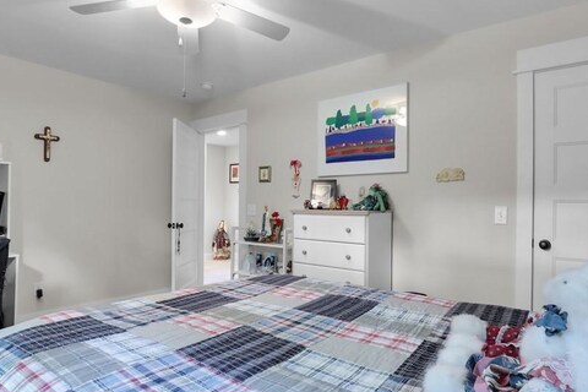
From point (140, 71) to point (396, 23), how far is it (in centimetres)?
237

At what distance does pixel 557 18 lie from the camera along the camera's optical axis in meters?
2.29

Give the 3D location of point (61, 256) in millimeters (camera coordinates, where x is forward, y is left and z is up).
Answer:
(3476, 2223, -588)

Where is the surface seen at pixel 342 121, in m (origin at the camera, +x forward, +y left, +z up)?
(3.23, -0.43, 0.65)

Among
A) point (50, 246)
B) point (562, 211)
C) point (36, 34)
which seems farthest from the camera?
point (50, 246)

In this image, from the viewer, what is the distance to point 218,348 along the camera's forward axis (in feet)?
3.44

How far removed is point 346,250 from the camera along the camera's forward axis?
2704 millimetres

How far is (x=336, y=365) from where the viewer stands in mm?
958

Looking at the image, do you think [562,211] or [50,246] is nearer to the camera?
[562,211]

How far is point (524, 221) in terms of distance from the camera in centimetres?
234

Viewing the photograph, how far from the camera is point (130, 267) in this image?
397cm

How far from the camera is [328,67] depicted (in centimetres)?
333

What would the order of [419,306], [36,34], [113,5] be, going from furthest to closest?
1. [36,34]
2. [113,5]
3. [419,306]

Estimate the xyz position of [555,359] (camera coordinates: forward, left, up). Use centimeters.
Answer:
(67, -50, -31)

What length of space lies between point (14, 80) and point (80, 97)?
524 mm

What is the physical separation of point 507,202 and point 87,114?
151 inches

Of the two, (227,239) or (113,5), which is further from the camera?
(227,239)

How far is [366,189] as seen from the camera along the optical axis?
3.07 meters

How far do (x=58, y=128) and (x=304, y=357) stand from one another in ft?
11.6

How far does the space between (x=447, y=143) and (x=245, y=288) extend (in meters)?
1.86

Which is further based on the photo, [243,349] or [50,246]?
[50,246]

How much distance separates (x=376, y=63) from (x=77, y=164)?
3.00 meters

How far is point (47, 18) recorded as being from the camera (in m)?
2.54
